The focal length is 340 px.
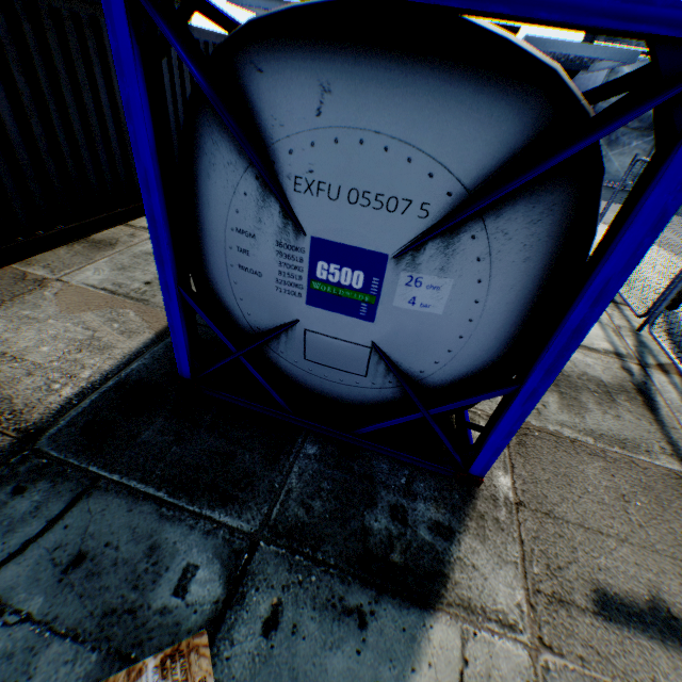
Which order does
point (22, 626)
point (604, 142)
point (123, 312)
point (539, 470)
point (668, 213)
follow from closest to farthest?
point (668, 213)
point (22, 626)
point (539, 470)
point (123, 312)
point (604, 142)

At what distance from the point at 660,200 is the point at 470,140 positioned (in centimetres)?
89

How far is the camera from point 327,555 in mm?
2381

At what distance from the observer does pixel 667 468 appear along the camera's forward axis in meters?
3.43

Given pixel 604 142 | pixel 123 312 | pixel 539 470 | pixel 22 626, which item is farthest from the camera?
pixel 604 142

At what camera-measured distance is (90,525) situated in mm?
2324

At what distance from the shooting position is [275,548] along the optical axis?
237 cm

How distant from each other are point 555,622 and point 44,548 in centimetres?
336

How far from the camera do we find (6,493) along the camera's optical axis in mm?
2408

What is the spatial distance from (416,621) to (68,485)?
8.54 feet

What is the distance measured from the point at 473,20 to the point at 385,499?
9.96 ft

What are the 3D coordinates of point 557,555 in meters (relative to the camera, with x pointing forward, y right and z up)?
(2.60, 1.65, -1.64)

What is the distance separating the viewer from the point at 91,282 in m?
4.59

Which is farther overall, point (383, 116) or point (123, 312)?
point (123, 312)

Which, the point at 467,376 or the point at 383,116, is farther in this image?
the point at 467,376

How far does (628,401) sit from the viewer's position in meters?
4.18

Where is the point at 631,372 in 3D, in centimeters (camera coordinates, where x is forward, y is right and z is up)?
(468, 399, -43)

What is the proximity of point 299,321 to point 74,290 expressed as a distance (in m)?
3.71

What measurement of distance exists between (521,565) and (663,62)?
298 cm

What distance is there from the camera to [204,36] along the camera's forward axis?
6801 mm

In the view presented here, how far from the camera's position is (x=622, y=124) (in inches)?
56.7

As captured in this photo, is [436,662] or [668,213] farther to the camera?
[436,662]

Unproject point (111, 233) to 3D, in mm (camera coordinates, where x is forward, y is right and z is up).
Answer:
(5820, -3920, 1828)
